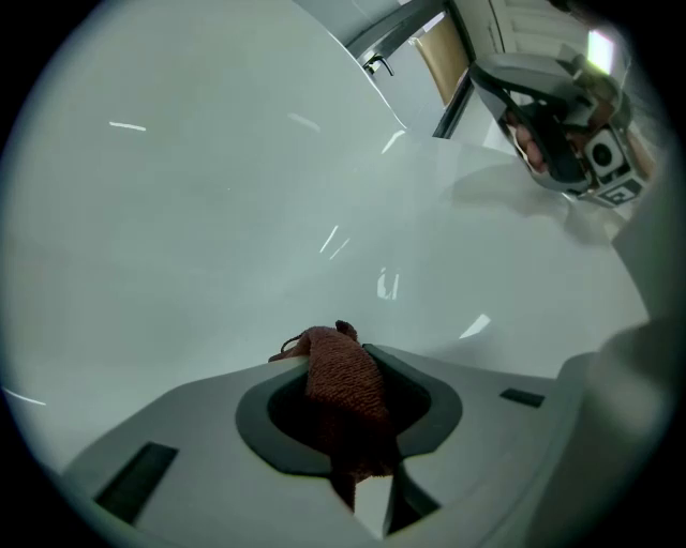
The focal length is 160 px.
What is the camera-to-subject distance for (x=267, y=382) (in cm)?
6.2

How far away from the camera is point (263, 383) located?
0.061 m

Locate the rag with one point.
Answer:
[345, 389]

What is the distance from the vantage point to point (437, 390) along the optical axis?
56 mm

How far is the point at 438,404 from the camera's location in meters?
0.048

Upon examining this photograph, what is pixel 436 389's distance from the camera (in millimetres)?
56
